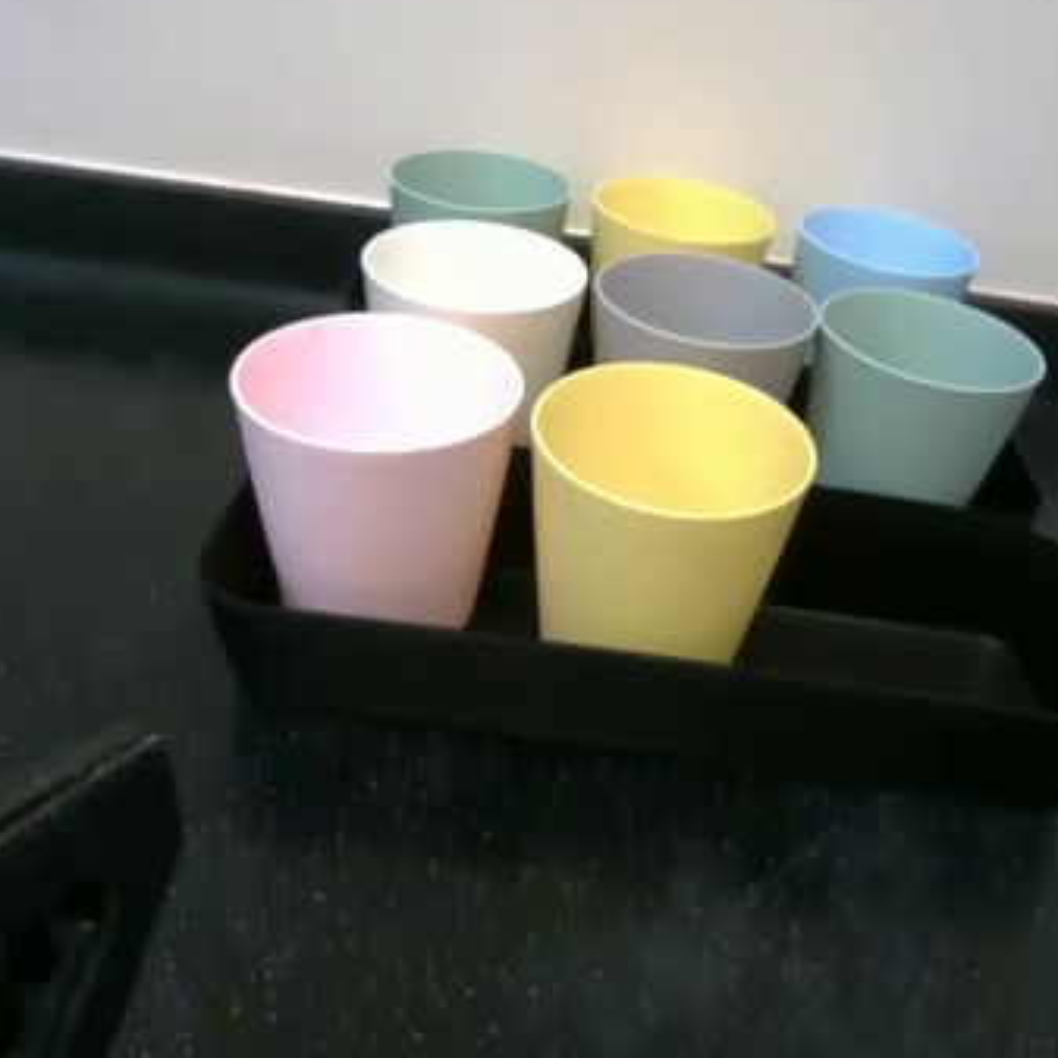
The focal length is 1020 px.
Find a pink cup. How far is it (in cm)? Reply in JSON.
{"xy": [372, 394], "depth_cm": 31.1}
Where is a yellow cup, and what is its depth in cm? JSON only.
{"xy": [673, 472], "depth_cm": 32.3}
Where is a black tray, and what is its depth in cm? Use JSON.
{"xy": [937, 670], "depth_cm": 34.6}
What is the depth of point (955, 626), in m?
0.360
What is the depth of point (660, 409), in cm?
31.6
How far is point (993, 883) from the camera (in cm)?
27.7
